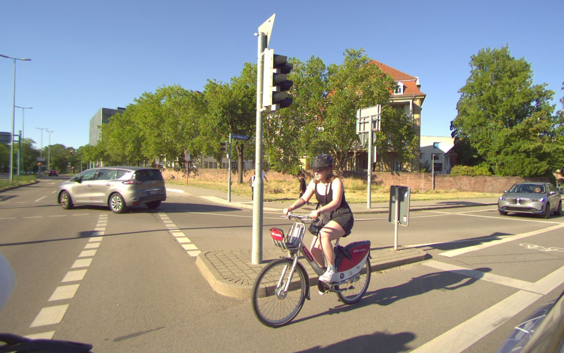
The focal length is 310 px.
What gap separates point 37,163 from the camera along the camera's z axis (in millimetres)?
78090

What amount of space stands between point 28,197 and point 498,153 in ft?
196

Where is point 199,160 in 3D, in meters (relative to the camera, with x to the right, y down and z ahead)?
(-20.44, -3.80, 76.15)

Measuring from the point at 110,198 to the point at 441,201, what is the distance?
63.7 ft

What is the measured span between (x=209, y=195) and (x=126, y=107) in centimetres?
6276

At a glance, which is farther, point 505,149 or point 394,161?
point 394,161

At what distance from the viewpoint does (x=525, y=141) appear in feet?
143

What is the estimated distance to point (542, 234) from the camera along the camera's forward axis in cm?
925

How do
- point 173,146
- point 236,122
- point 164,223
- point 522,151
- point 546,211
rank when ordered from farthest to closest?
point 173,146 > point 522,151 > point 236,122 > point 546,211 > point 164,223

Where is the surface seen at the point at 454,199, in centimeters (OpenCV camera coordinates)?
(1257, 159, 2323)

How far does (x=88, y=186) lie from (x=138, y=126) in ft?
184

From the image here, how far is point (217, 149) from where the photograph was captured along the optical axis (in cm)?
4863

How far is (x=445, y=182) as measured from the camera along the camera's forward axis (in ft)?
138

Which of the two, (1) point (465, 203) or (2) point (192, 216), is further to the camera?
(1) point (465, 203)

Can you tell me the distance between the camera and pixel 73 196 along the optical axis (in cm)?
1198

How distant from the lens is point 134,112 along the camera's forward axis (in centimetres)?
6421

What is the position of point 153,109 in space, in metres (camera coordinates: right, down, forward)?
(-23.99, -11.98, 57.01)

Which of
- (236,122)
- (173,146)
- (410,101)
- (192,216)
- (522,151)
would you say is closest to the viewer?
(192,216)

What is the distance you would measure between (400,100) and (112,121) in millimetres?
55825

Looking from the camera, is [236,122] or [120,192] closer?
[120,192]

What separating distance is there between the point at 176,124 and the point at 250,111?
26.5m

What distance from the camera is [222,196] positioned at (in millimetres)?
18394

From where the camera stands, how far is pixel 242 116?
3086cm
